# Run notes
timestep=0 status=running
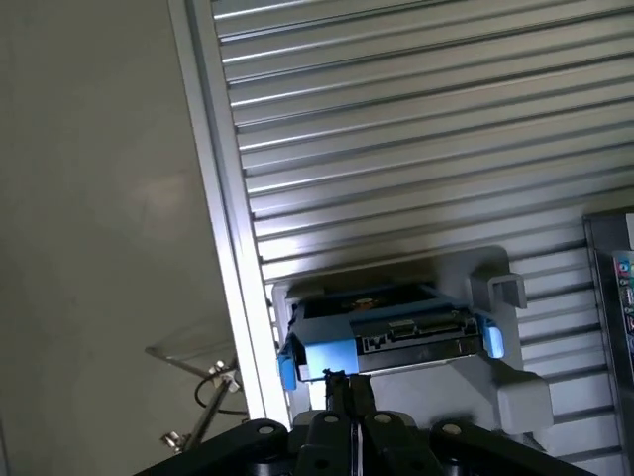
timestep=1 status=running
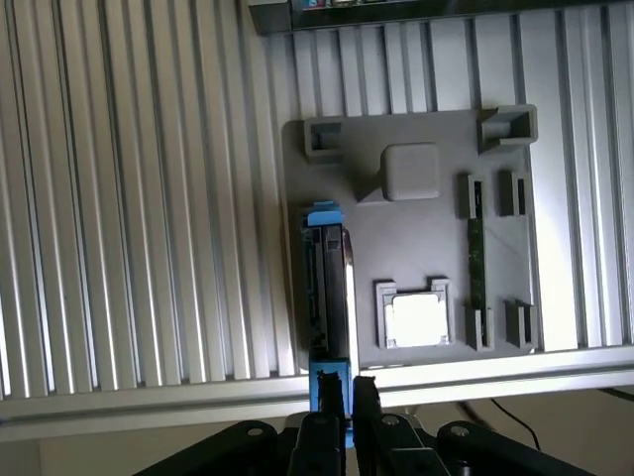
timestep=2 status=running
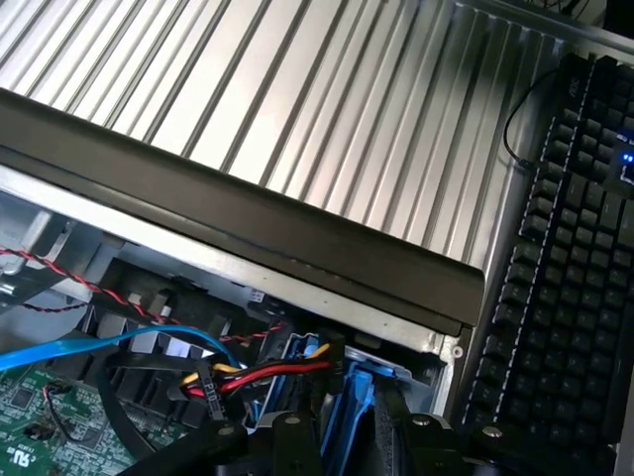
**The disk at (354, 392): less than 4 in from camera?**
No

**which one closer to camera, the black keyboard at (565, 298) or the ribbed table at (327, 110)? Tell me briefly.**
The black keyboard is in front.

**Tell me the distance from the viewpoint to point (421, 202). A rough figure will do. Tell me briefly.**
Depth: 15 in.

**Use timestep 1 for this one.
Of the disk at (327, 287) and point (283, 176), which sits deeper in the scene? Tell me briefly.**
Point (283, 176) is farther.

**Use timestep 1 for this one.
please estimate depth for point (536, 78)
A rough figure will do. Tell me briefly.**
The camera is 13 in from point (536, 78).

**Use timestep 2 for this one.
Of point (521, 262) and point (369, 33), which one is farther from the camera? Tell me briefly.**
It would be point (369, 33).

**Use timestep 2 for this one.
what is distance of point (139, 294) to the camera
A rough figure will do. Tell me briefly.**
The depth is 9 in.

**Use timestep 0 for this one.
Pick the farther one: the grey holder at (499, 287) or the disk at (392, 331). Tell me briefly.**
The grey holder is the more distant one.

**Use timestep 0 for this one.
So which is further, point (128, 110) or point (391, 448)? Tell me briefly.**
I'd go with point (128, 110).

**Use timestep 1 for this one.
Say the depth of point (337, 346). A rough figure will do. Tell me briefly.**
Looks like 7 in.

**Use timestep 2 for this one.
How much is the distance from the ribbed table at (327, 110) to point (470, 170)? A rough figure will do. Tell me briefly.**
Approximately 6 in.

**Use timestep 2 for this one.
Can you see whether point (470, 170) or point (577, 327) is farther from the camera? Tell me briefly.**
The farther one is point (470, 170).

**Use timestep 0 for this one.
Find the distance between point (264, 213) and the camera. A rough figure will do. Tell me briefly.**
Maybe 14 in.

